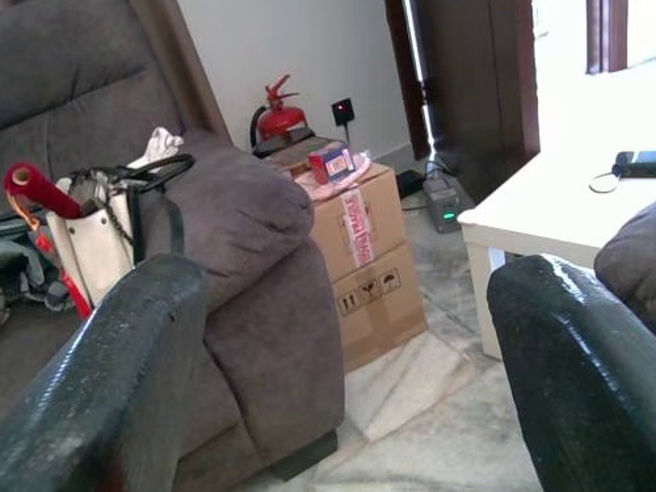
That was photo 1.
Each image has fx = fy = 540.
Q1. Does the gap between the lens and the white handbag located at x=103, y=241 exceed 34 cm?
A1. Yes.

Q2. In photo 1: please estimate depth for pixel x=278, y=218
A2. Roughly 77.7 cm.

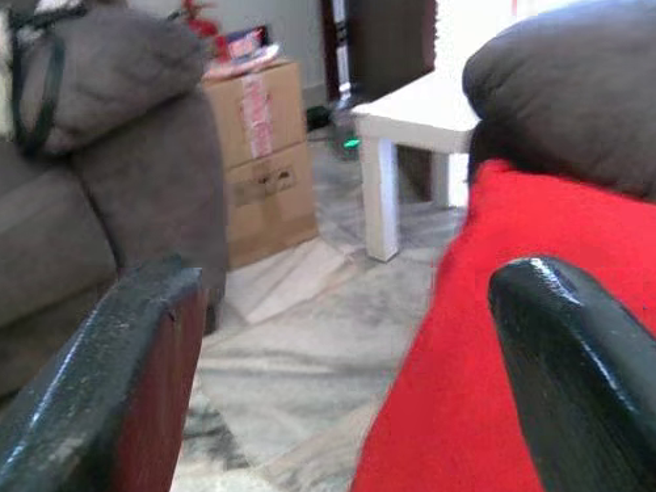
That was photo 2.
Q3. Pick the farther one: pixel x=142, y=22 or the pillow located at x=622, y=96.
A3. Pixel x=142, y=22.

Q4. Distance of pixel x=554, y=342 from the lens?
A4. Roughly 7.9 cm.

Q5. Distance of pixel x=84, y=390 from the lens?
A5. Roughly 5.8 cm.

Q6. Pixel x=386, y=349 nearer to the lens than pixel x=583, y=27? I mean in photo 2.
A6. No.

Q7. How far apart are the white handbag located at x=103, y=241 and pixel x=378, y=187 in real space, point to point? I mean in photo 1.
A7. Roughly 53.6 cm.

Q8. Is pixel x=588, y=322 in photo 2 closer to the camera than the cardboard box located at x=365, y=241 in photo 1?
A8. Yes.

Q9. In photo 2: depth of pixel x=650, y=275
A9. Roughly 36.2 cm.

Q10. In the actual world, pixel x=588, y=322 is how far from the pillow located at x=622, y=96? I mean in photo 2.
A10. Roughly 42.9 cm.

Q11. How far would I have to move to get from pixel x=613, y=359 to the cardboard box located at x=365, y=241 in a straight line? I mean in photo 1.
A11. Roughly 104.0 cm.

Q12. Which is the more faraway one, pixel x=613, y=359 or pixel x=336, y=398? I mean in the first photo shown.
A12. Pixel x=336, y=398.

